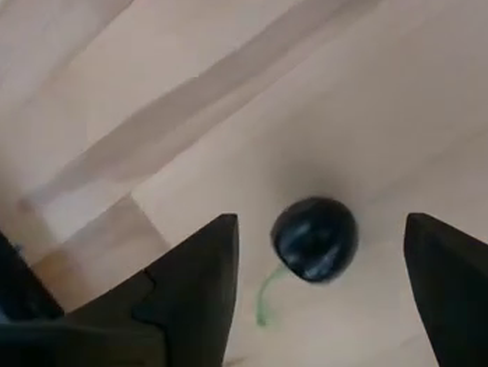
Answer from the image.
**Question:** whats the distance gripper tips -> the dark berry
1: 21 mm 2: 59 mm 3: 35 mm
**Answer:** 1

